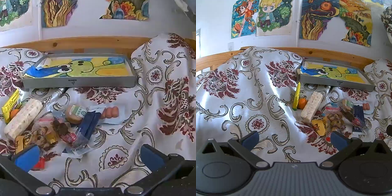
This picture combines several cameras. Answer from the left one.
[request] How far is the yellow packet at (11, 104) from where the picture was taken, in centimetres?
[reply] It's about 38 cm away.
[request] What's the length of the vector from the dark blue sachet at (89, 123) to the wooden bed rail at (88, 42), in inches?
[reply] Around 17 in.
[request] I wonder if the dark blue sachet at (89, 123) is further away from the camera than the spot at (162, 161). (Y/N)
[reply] Y
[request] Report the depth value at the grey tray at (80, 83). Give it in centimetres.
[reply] It's roughly 45 cm from the lens.
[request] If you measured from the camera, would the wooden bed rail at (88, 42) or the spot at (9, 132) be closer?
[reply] The spot at (9, 132) is closer to the camera.
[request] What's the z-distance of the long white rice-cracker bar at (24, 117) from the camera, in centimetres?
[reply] It's 34 cm away.
